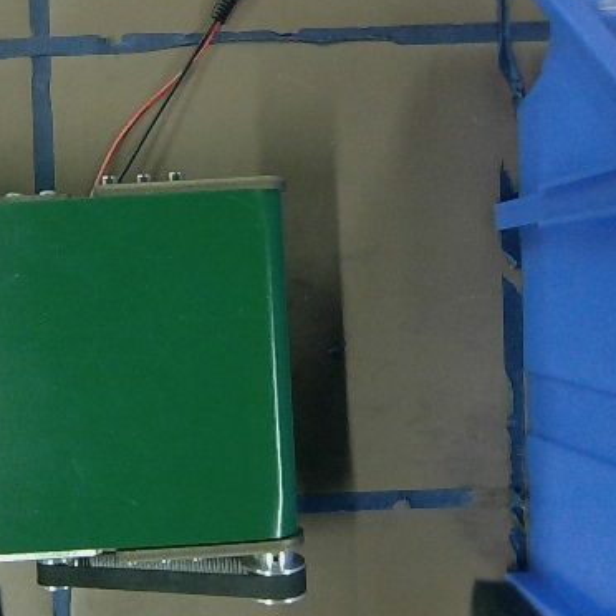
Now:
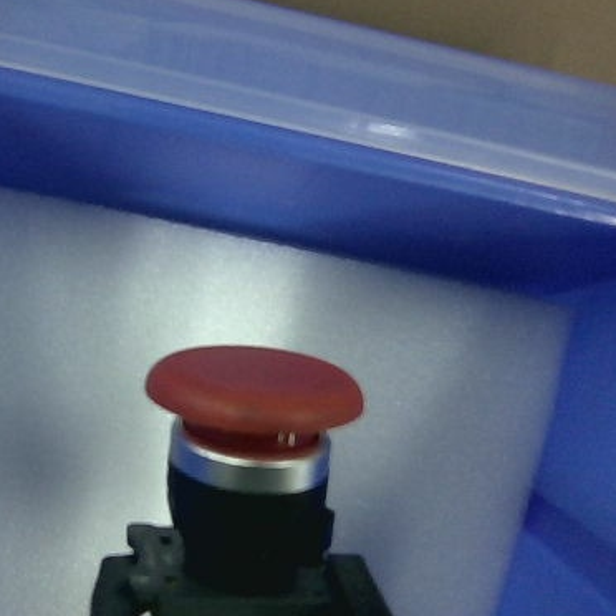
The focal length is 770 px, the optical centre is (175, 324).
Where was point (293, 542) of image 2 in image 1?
out of view
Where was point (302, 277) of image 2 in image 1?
out of view
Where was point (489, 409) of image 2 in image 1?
out of view
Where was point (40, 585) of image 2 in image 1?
out of view
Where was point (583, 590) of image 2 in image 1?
out of view
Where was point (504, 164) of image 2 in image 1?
out of view
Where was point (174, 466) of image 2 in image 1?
out of view
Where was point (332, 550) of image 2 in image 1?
out of view
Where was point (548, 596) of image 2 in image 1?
out of view
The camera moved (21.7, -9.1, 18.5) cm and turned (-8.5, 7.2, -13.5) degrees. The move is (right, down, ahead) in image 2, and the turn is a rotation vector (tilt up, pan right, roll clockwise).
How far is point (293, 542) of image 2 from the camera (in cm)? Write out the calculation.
Match in image 1: out of view, so can't triangulate
Estimated depth: about 13.4 cm
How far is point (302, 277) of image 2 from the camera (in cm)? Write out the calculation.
Match in image 1: out of view, so can't triangulate
Estimated depth: about 19.6 cm
